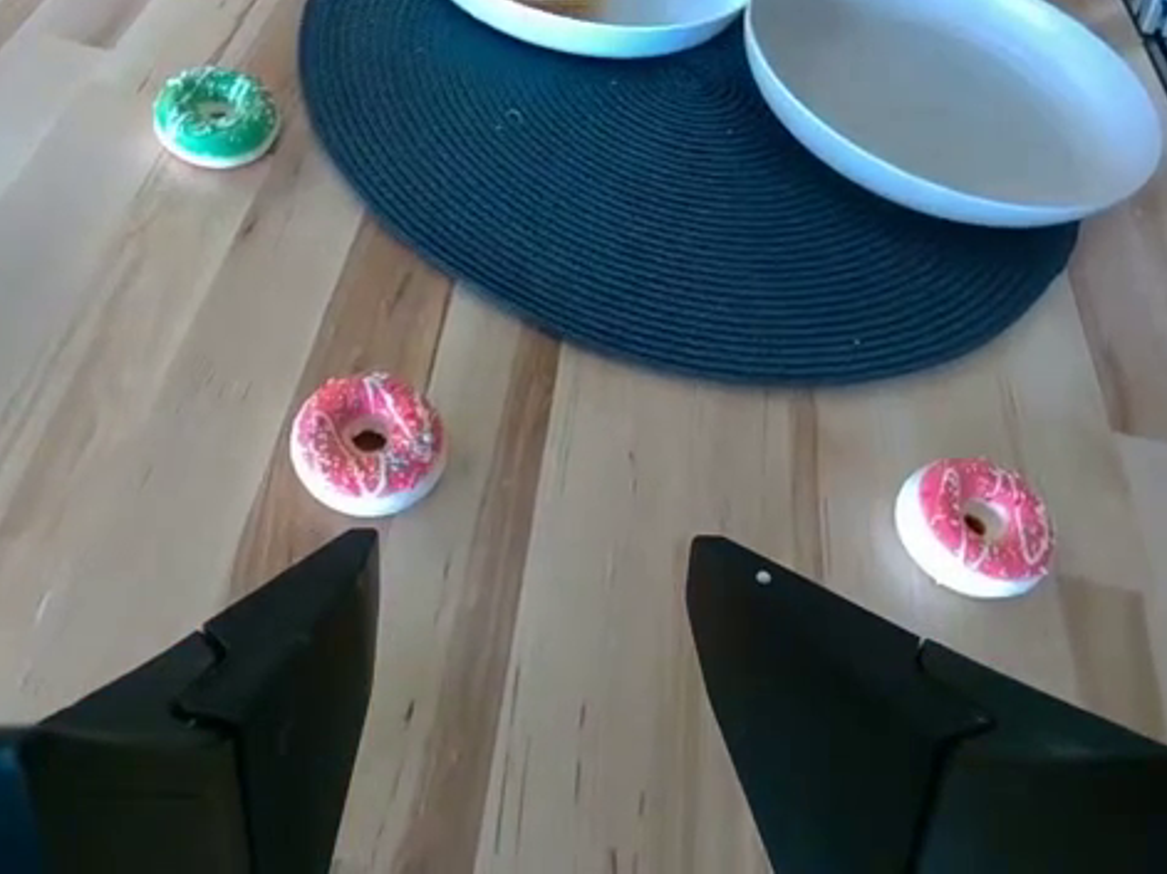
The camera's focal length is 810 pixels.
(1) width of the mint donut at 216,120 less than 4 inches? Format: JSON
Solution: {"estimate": true}
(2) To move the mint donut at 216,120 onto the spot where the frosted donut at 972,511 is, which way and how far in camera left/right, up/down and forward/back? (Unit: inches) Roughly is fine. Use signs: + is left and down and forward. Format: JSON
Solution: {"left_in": -11, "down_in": 6, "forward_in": -2}
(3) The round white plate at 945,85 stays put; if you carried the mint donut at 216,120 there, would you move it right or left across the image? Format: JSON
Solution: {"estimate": "right"}
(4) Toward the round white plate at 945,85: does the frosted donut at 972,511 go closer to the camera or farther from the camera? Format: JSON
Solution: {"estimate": "farther"}
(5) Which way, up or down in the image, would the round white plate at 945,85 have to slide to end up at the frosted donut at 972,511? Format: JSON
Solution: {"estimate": "down"}
